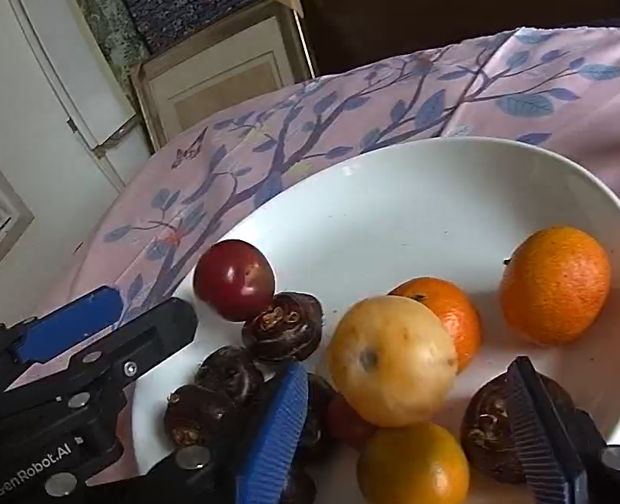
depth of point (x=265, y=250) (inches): 12.0
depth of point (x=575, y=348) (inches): 6.3
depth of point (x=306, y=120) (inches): 18.8
